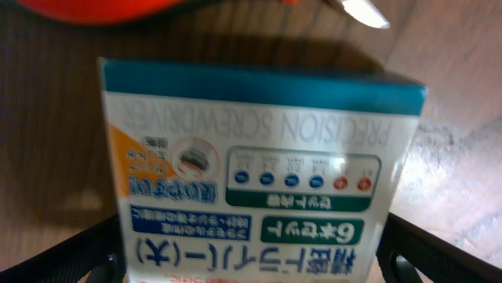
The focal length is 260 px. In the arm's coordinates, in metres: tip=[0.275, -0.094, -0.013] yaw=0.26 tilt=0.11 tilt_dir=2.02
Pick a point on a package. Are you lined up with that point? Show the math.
Package: pixel (259, 152)
Spot straight below the gripper: (248, 234)
Offset right in the image ≈ 0.003 m
Offset up in the image ≈ 0.039 m
Image right, in the arm's axes = (cos(yaw), sin(yaw)) = (cos(0.26), sin(0.26)) = (0.966, 0.257)
Image up, in the arm's axes = (-sin(yaw), cos(yaw)) = (-0.257, 0.966)
Move = offset right × image right + offset up × image up = 0.003 × (0.966, 0.257) + 0.039 × (-0.257, 0.966) = (-0.007, 0.038) m
Goal = tip + move = (0.275, -0.094) + (-0.007, 0.038) = (0.268, -0.056) m
Length of the move = √((-0.007)² + 0.038²) = 0.039 m
Lined up (within 0.02 m)? 0.039 ≥ 0.02, so no
